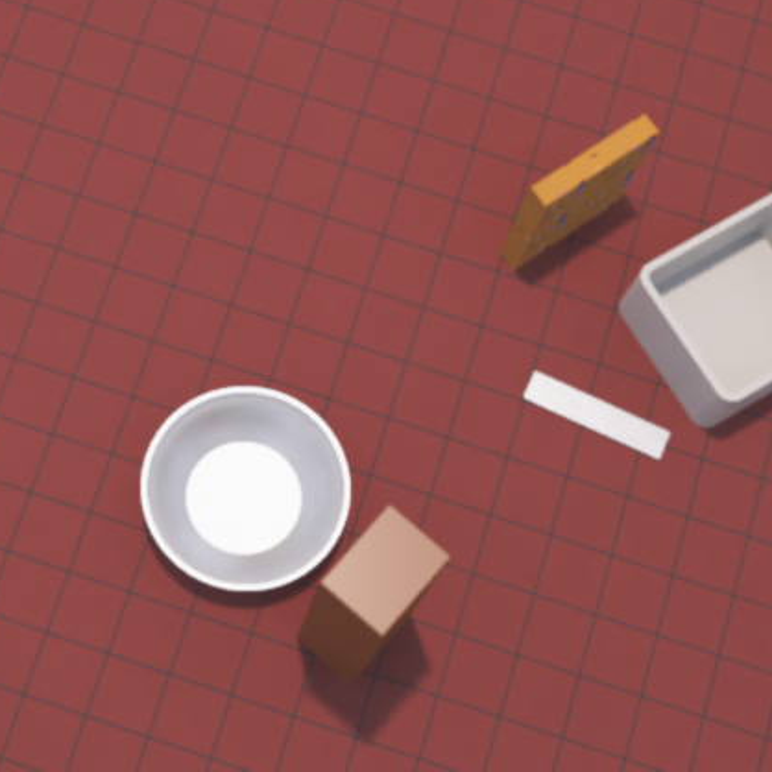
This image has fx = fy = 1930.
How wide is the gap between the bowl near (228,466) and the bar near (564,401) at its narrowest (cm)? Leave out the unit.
12
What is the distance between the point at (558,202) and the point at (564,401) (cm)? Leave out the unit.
13
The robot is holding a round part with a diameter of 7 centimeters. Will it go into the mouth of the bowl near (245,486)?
yep
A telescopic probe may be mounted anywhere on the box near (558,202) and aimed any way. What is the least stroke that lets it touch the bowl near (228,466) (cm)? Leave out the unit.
16
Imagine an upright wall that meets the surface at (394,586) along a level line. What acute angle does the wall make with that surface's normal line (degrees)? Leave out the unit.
0
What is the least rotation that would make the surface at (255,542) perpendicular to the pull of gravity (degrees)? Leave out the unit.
1
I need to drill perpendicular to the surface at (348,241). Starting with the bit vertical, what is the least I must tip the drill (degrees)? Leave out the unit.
0
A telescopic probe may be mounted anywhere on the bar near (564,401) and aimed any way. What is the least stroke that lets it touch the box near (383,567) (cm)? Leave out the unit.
14
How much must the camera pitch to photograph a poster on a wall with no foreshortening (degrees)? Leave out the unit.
72
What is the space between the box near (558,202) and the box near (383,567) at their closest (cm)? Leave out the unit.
21
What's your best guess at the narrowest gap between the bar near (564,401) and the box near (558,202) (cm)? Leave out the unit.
7
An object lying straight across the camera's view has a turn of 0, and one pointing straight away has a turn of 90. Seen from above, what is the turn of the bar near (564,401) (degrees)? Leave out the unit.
24
